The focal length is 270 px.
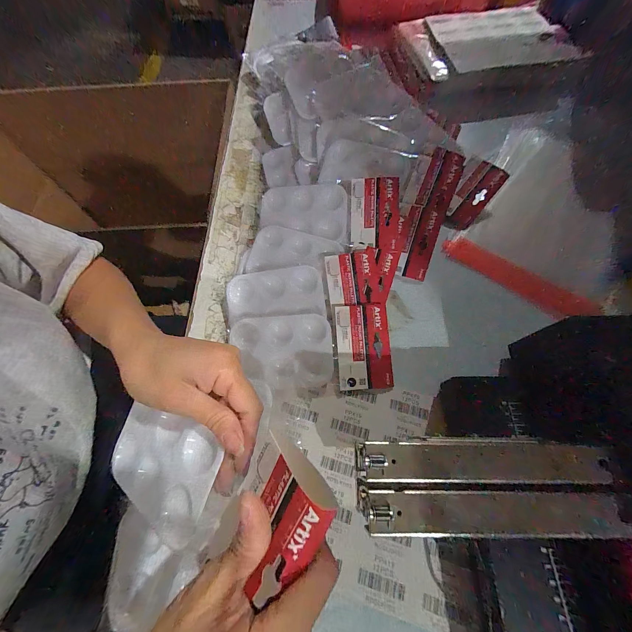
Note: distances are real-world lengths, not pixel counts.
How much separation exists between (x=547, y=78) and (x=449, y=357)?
500 mm

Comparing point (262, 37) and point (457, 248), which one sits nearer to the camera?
point (457, 248)

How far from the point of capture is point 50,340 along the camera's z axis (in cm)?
23.5

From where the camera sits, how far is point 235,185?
0.461 metres

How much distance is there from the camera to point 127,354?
18.4 cm

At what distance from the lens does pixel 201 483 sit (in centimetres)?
18.3

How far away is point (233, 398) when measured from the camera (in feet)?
0.605

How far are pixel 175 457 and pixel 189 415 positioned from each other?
0.055 metres

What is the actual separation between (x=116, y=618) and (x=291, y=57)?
71.5 centimetres

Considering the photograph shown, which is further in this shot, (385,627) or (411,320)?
(411,320)

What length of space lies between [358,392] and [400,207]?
9.99 inches

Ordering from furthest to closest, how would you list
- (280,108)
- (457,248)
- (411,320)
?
1. (280,108)
2. (457,248)
3. (411,320)

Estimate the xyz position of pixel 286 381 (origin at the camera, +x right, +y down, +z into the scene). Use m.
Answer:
(-0.035, 0.077, 0.315)

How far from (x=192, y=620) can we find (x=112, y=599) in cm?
16.8

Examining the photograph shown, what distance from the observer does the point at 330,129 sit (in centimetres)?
41.0

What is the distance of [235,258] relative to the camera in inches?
15.62

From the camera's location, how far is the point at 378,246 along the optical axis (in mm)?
354

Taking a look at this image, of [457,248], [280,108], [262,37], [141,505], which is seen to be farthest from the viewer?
[262,37]

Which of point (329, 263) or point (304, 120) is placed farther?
point (304, 120)

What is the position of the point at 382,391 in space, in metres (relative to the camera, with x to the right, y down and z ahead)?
(0.078, 0.089, 0.314)

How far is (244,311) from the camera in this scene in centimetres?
33.7

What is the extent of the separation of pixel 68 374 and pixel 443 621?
1.344 feet

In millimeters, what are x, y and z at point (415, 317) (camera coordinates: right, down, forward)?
(133, 2, 355)
